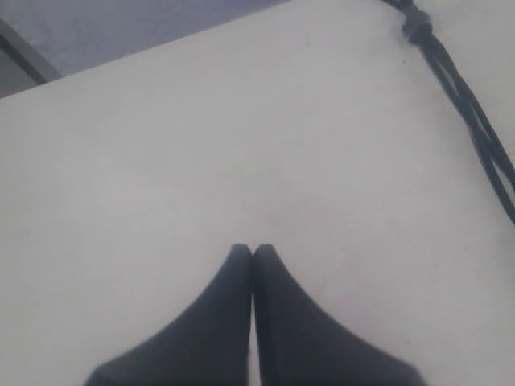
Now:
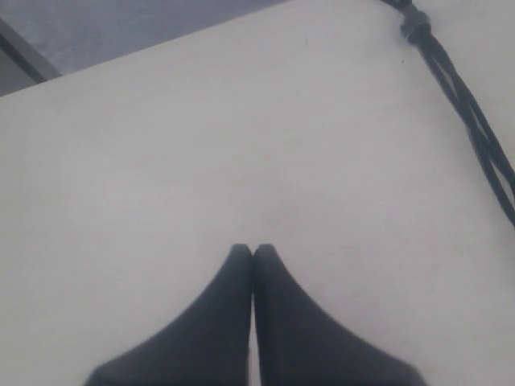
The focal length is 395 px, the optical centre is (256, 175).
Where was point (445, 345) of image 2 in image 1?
[447, 347]
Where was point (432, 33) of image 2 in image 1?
[433, 33]
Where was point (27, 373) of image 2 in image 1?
[26, 374]
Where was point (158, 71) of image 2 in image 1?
[159, 71]
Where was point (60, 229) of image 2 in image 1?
[60, 230]
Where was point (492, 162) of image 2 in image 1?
[493, 162]
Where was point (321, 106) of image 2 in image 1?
[322, 106]
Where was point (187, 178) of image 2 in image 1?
[188, 178]
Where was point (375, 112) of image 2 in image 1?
[376, 113]
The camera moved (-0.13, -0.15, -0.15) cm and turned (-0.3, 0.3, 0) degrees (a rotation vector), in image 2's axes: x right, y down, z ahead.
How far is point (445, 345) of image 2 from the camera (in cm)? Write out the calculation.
Match in image 1: (447, 347)
Lens distortion: small
Corrected for the turn = (447, 347) rotated by (0.3, -0.3, 0) degrees = (444, 344)
Shift in x = 444 − 445 = -1 px, too small to triangulate
Estimated depth ≈ 30.2 cm
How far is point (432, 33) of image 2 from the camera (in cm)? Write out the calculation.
Match in image 1: (433, 33)
Lens distortion: small
Corrected for the turn = (433, 33) rotated by (0.3, -0.3, 0) degrees = (431, 31)
Shift in y = 31 − 33 = -2 px, too small to triangulate
Estimated depth ≈ 45.0 cm
